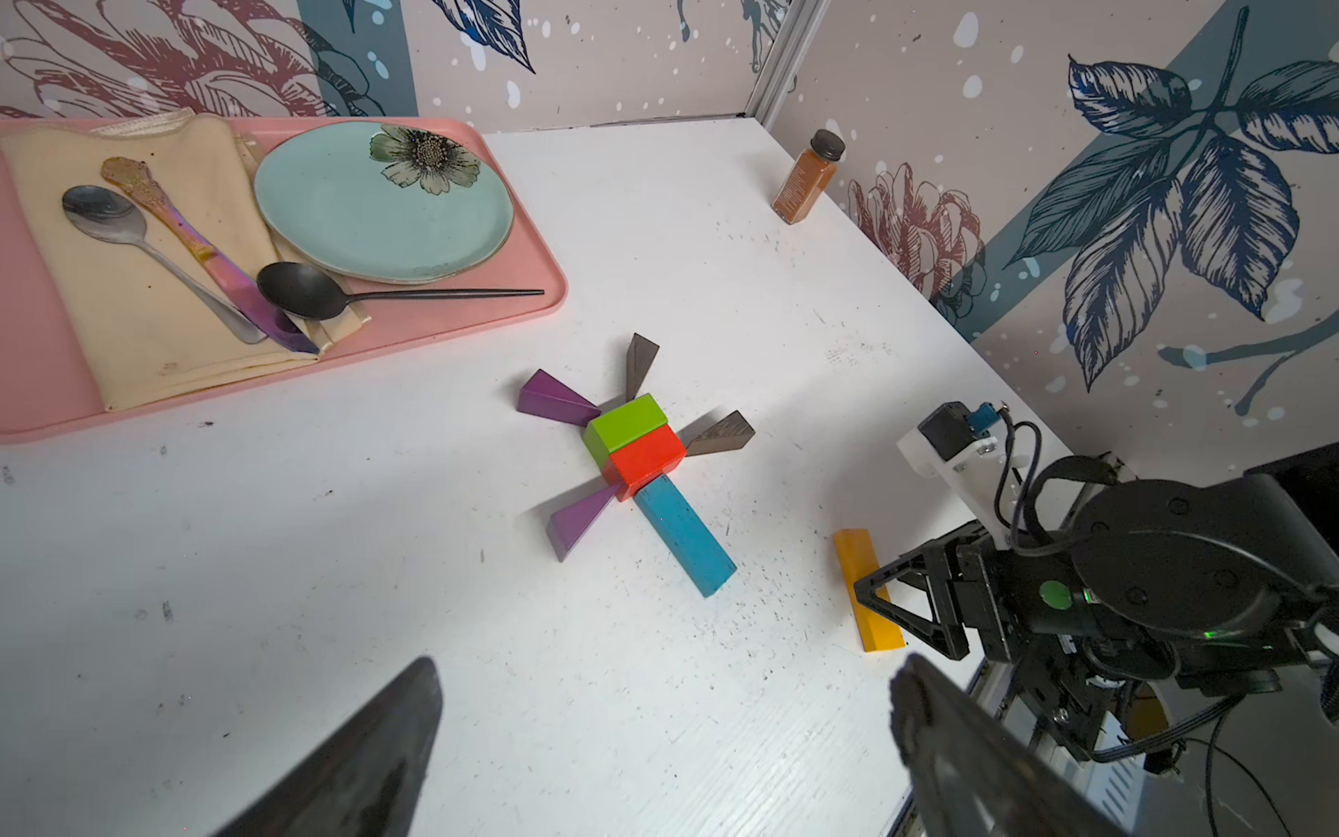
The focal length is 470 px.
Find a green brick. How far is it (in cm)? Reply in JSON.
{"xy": [611, 431], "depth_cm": 36.6}
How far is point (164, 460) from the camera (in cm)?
28.6
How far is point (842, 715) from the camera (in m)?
0.342
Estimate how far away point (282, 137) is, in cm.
43.0
